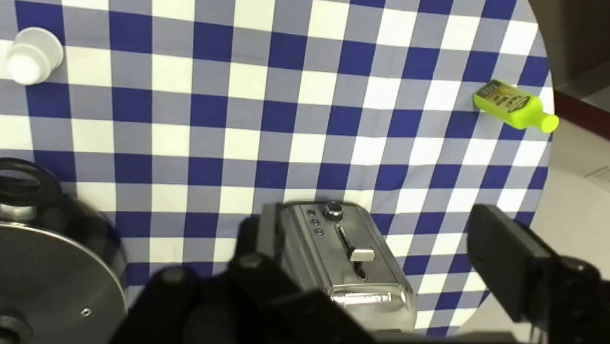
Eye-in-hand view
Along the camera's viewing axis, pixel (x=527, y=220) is 762 mm out.
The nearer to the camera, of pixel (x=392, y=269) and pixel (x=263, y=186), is pixel (x=392, y=269).
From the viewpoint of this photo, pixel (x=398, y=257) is 727 mm away.
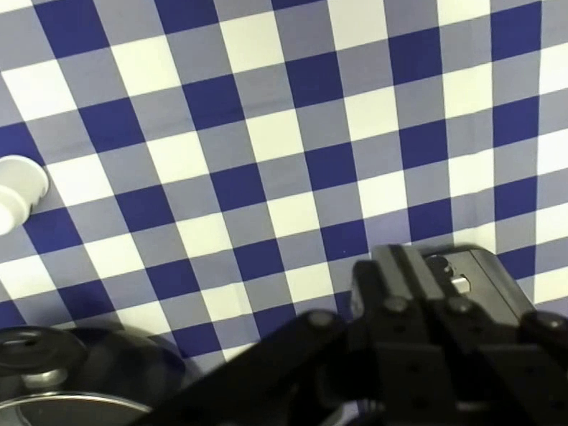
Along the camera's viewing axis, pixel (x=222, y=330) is 564 mm out.
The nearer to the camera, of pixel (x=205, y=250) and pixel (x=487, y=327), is pixel (x=487, y=327).
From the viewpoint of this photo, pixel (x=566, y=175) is 516 mm away.
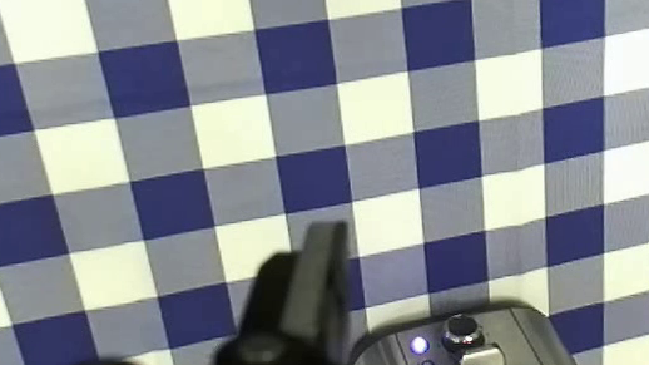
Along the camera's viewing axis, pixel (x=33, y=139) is 544 mm out.
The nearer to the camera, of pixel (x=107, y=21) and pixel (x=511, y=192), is pixel (x=107, y=21).
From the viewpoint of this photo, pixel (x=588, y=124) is 593 mm away.
